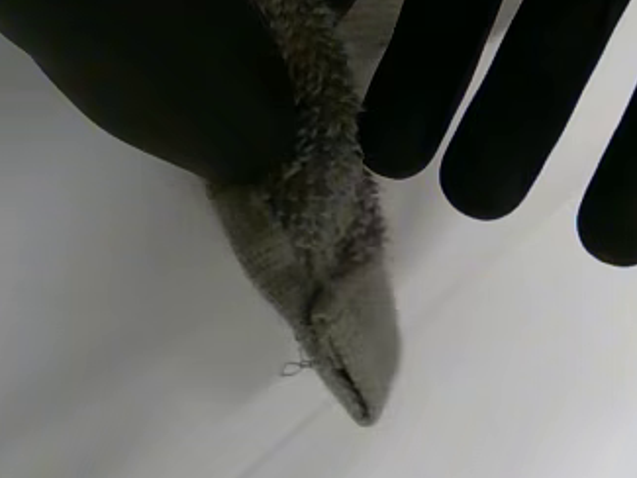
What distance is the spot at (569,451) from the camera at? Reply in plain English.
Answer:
The camera's distance to the spot at (569,451) comes out to 0.256 m.
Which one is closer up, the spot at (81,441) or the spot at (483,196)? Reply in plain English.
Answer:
For the spot at (81,441) versus the spot at (483,196), closer to the camera is the spot at (483,196).
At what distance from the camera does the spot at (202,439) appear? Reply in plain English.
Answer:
From the viewpoint of this photo, the spot at (202,439) is 0.195 m away.
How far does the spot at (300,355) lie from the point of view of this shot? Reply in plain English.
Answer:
The camera sees the spot at (300,355) at a depth of 0.208 m.
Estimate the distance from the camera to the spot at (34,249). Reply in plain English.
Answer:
Looking through the camera, the spot at (34,249) is about 0.179 m away.
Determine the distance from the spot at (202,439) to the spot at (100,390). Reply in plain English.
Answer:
The spot at (100,390) lies at a distance from the spot at (202,439) of about 0.028 m.
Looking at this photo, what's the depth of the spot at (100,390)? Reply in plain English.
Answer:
The spot at (100,390) appears at a camera distance of 0.184 m.
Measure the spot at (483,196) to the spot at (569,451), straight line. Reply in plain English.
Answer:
The distance of the spot at (483,196) from the spot at (569,451) is about 0.159 m.
